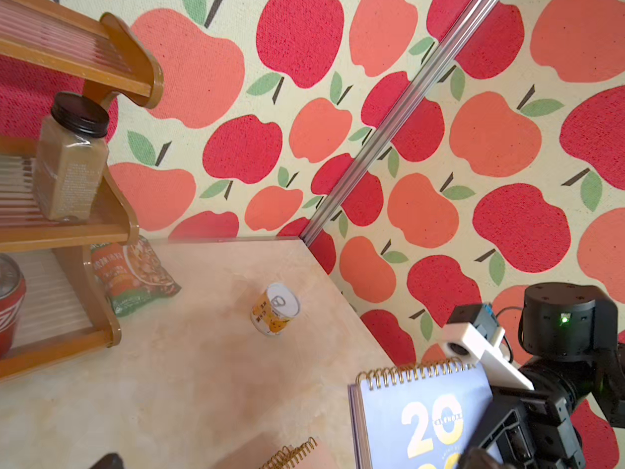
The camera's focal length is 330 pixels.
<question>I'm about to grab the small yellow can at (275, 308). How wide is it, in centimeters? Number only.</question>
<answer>9.1</answer>
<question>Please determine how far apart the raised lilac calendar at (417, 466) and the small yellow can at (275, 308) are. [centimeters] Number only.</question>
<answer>36.9</answer>
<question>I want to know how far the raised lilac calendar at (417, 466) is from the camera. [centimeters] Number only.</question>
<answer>25.2</answer>
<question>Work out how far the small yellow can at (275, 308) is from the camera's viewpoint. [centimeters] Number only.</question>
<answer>59.1</answer>
